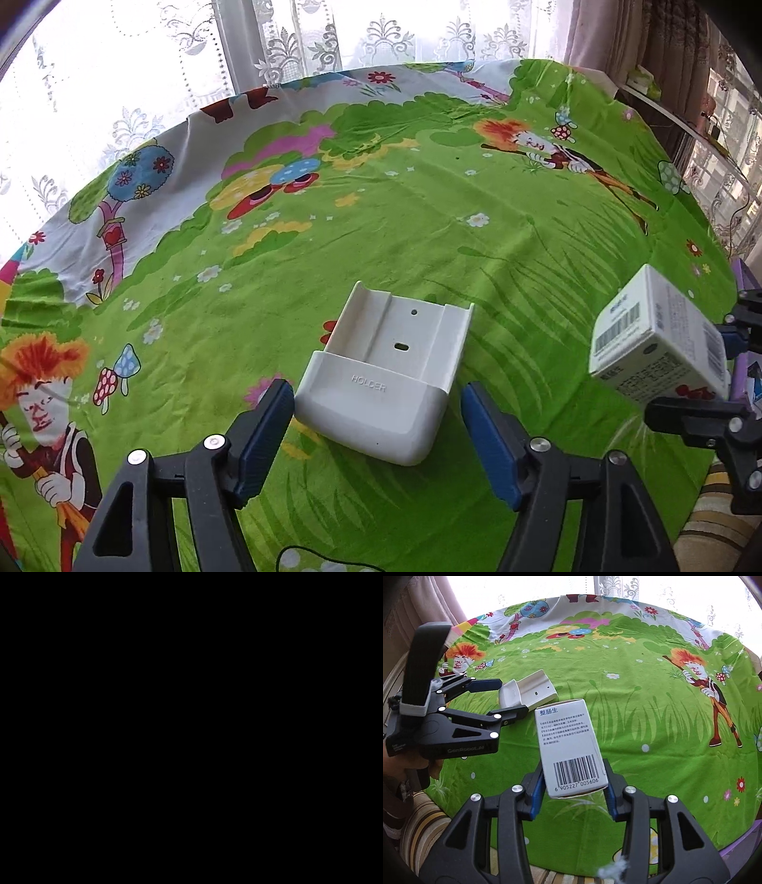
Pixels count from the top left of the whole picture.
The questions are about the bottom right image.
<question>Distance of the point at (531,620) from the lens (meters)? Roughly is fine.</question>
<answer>Maybe 0.37 meters.</answer>
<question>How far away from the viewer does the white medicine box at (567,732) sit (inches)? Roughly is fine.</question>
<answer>That's 4 inches.</answer>
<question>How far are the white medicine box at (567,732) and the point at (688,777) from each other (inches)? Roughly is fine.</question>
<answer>Just about 6 inches.</answer>
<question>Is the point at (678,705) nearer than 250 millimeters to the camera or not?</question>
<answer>yes</answer>
